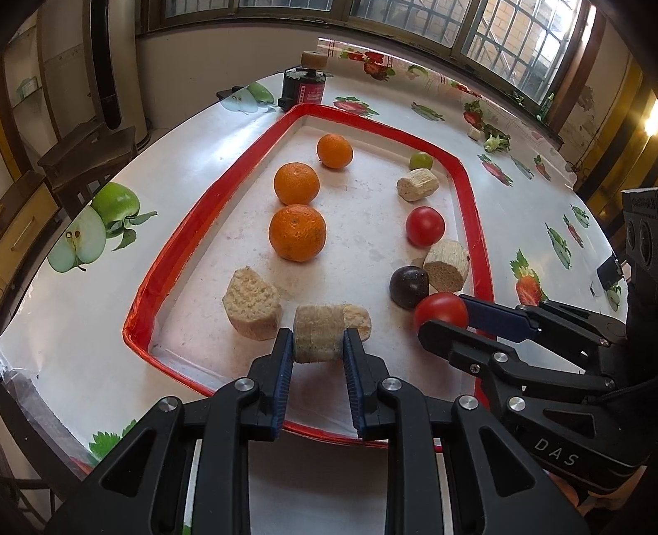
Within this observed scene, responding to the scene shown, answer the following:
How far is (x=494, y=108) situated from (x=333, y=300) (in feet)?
2.205

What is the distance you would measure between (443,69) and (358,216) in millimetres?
1280

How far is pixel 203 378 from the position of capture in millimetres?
115

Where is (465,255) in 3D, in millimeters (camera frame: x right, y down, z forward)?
(97, -9, 163)

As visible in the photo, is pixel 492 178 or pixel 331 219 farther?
pixel 492 178

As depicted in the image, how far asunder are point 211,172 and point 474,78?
136.9 cm

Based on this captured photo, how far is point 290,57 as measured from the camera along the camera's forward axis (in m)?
1.008

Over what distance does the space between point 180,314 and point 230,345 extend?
0.037 metres

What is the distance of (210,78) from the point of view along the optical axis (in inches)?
44.55

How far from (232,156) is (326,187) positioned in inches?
3.89

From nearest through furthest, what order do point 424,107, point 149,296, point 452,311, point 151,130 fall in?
point 149,296 < point 452,311 < point 424,107 < point 151,130

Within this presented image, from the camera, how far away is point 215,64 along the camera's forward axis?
105.2 cm

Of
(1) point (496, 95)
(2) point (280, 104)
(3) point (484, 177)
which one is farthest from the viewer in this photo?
(1) point (496, 95)

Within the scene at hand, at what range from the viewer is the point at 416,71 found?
0.400 metres

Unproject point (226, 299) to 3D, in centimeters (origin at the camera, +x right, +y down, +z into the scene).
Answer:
(-4.8, 1.5, 11.4)

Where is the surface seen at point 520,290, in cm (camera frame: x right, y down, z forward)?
(19.9, 2.3, 20.9)

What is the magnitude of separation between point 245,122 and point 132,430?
31.0 cm

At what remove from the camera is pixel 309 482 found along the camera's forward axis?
98 mm

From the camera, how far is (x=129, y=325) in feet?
0.306

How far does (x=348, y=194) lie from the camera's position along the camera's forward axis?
0.714 feet

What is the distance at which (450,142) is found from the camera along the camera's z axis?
1.202ft

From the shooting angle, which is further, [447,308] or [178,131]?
[178,131]

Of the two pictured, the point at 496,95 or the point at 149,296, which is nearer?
the point at 149,296
